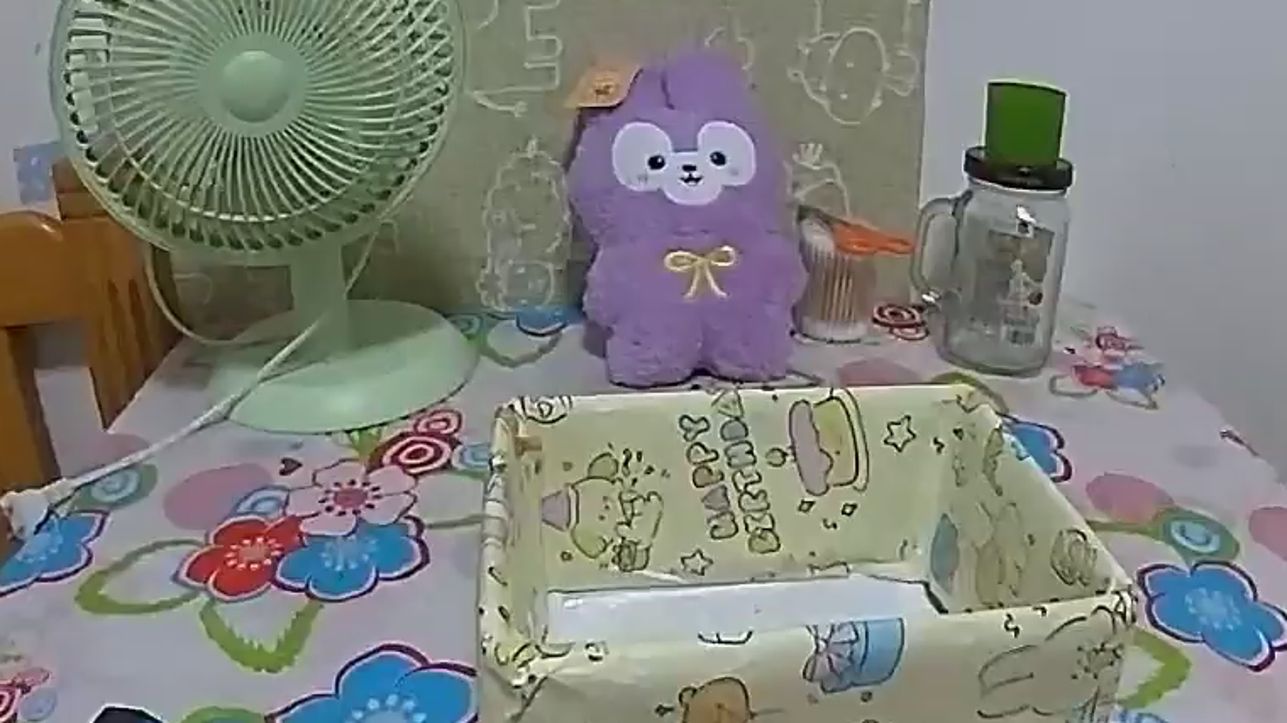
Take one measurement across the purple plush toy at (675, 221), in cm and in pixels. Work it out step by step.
True size ≈ 13.4 cm
Endpoints: (584, 235), (791, 205)
Size in the image = sqrt((791 - 584)^2 + (235 - 205)^2) = 209 px
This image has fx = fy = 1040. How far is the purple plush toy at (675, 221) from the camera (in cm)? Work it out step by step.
Distance from the camera = focal length * true size / size in the image = 1040 * 13.4 / 209 = 66.7 cm
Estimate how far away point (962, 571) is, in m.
0.397
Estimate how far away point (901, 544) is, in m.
0.434
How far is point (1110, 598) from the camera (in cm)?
28.3
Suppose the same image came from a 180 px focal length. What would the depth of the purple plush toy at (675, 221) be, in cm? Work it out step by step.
Distance from the camera = focal length * true size / size in the image = 180 * 13.4 / 209 = 11.5 cm
